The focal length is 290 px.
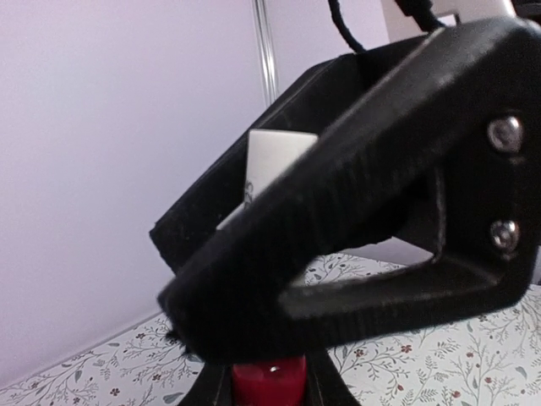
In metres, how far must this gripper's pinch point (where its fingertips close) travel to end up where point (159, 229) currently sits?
0.058

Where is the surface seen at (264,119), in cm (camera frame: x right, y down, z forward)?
(-0.1, -2.1, 7.4)

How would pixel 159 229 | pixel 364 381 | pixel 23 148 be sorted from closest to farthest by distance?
pixel 159 229
pixel 364 381
pixel 23 148

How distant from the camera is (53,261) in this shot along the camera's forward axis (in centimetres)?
41.1

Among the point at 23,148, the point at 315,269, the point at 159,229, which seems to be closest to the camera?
the point at 159,229

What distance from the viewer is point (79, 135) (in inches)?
17.28

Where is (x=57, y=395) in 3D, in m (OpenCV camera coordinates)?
(-0.344, 0.320, 0.307)

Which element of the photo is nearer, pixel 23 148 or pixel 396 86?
pixel 396 86

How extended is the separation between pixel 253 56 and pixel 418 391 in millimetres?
841

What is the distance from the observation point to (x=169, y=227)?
0.068 metres

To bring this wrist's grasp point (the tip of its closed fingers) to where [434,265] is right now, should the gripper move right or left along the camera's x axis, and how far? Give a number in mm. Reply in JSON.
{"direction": "right", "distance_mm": 36}

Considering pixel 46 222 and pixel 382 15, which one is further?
pixel 382 15

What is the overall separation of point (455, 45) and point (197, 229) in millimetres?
69

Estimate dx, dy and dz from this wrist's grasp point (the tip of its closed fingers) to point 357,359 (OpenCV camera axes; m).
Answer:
(0.134, 0.188, 0.281)

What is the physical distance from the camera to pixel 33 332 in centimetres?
36.9

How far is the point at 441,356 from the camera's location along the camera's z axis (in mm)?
333

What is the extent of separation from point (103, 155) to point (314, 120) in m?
0.515

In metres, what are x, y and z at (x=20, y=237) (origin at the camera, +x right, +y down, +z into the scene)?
(-0.421, 0.065, 0.365)

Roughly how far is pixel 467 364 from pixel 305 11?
84.9cm

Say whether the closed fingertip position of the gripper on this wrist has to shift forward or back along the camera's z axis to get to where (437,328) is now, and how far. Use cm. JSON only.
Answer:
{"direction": "forward", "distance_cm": 29.9}

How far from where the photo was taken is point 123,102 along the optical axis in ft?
1.632

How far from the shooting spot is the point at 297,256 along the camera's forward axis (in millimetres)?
39

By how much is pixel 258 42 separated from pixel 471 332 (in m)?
0.864

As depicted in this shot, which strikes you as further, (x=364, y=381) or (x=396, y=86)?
(x=364, y=381)

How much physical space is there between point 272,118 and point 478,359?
1.521ft

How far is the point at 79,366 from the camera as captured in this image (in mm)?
382

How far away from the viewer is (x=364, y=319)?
0.045 meters
